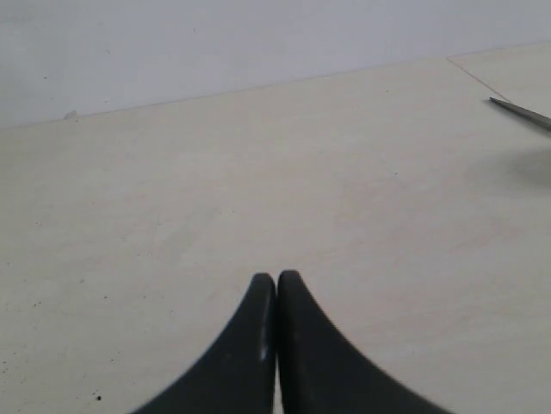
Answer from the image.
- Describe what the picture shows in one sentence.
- A mostly empty, pale beige surface with small dark specks lies in front of a plain light wall, with two dark gripper fingers at the bottom and part of a thin grey object at the right edge.
- Give me the range from the camera to the table at (478, 77). A rough figure will do.
- About 64 centimeters
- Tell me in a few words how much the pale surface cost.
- Can't tell from the photo.
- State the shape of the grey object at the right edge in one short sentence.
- The part in view is thin and narrows to a point.
